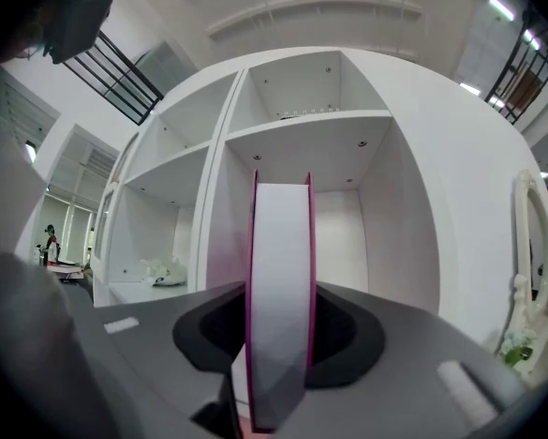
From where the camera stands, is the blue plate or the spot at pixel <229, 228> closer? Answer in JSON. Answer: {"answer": null}
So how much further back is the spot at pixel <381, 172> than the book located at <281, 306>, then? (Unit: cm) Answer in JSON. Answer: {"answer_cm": 12.0}
